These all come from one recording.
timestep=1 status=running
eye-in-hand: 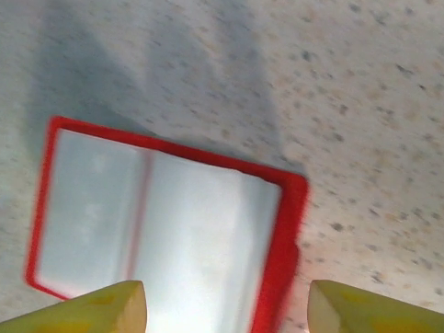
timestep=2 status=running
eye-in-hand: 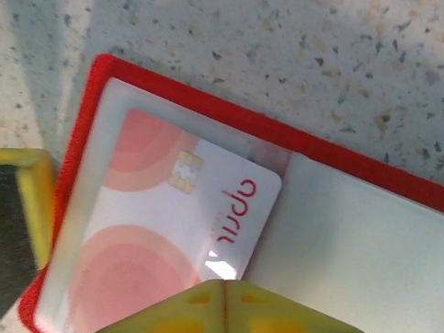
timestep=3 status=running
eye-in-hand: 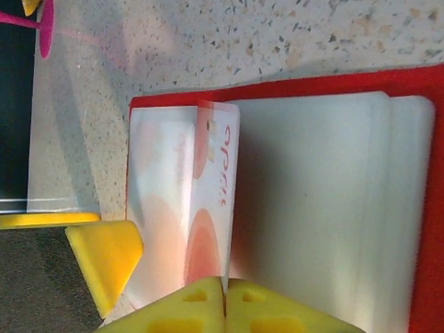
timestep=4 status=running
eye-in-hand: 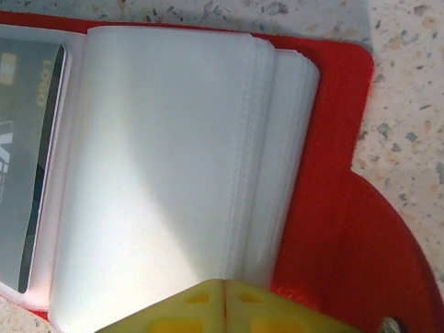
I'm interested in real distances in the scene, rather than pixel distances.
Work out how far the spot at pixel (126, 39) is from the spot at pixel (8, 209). 8 cm
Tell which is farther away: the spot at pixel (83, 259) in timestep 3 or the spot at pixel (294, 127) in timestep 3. the spot at pixel (83, 259) in timestep 3
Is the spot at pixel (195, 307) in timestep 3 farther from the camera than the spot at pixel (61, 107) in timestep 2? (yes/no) no
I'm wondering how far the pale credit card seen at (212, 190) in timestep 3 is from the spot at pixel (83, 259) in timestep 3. 5 cm
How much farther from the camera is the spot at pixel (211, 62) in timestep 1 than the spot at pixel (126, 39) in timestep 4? 9 cm
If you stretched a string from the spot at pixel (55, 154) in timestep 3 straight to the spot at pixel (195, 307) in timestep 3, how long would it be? 34 cm
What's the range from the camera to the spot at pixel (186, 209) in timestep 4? 9 cm
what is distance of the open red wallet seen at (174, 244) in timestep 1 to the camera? 18 cm
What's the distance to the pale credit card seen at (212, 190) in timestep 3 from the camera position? 11 cm
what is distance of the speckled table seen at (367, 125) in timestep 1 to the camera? 14 cm
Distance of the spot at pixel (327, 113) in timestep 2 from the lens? 10 cm
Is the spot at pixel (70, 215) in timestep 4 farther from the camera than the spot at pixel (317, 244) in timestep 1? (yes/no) no
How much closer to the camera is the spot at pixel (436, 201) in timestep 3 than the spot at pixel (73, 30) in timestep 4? 5 cm
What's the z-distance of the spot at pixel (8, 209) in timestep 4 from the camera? 13 cm
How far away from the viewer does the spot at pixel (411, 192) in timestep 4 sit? 8 cm
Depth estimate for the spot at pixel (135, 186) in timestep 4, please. 10 cm
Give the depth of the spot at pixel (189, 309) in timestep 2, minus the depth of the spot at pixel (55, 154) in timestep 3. -29 cm
